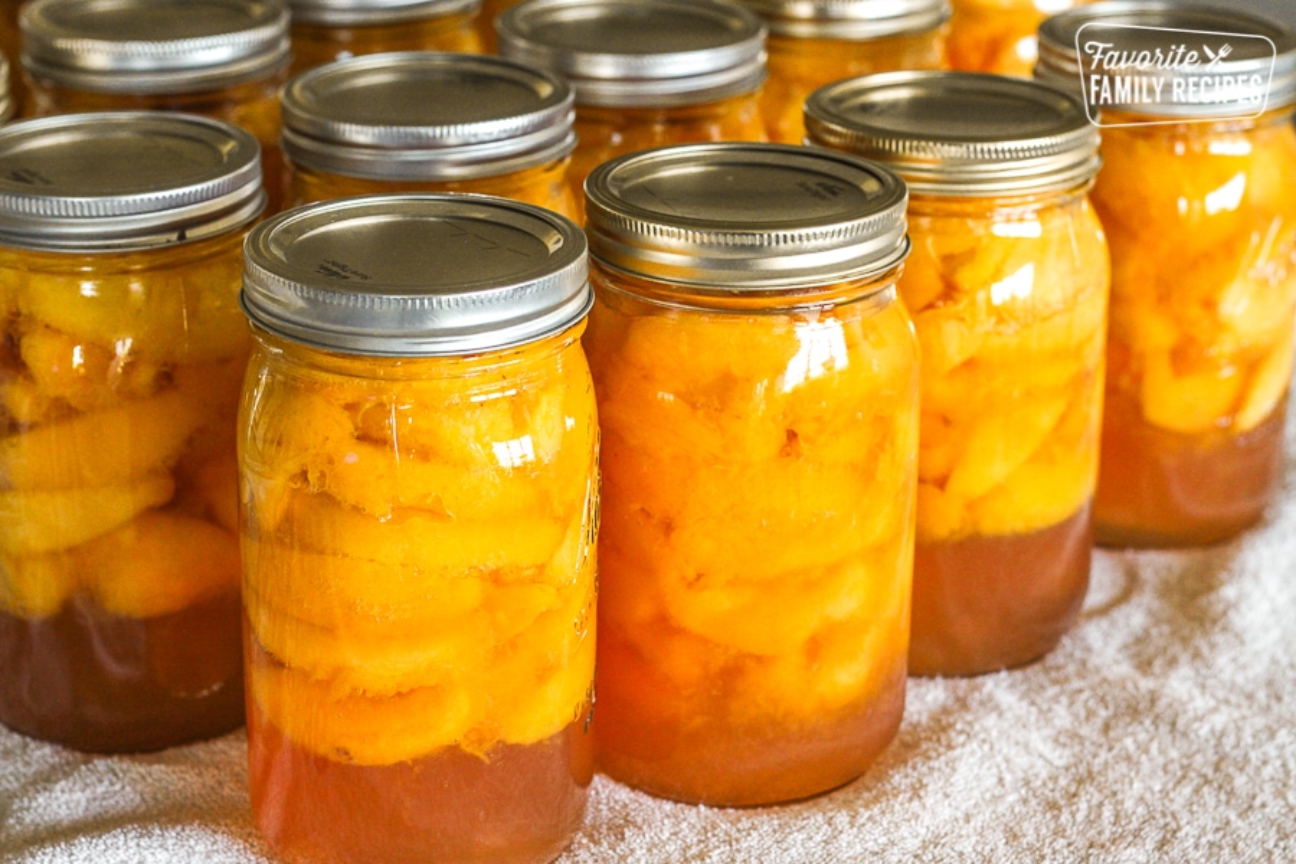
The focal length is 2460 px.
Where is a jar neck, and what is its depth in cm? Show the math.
Pixel: (422, 362)
Opposite edges: (272, 359), (578, 344)
Span in the image = √((578 − 272)² + (359 − 344)²) = 306 px
Actual span ≈ 8.0 cm
Depth = focal length × actual span ÷ span in the image = 2460 × 8.0 ÷ 306 = 64.3 cm
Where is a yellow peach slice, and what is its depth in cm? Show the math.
Pixel: (360, 717)
Opposite edges: (251, 697), (464, 732)
Span in the image = √((464 − 251)² + (732 − 697)²) = 216 px
Actual span ≈ 5.8 cm
Depth = focal length × actual span ÷ span in the image = 2460 × 5.8 ÷ 216 = 66.1 cm
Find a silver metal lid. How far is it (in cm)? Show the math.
Pixel: (416, 275)
Opposite edges: (244, 275), (586, 272)
Span in the image = √((586 − 244)² + (275 − 272)²) = 342 px
Actual span ≈ 9.0 cm
Depth = focal length × actual span ÷ span in the image = 2460 × 9.0 ÷ 342 = 64.7 cm
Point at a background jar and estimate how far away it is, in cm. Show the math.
Pixel: (753, 465)
Opposite edges: (748, 149), (753, 799)
Span in the image = √((753 − 748)² + (799 − 149)²) = 650 px
Actual span ≈ 18.5 cm
Depth = focal length × actual span ÷ span in the image = 2460 × 18.5 ÷ 650 = 70.0 cm
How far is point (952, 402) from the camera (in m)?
0.76
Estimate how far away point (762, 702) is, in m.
0.71
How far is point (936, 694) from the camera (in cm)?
79.1
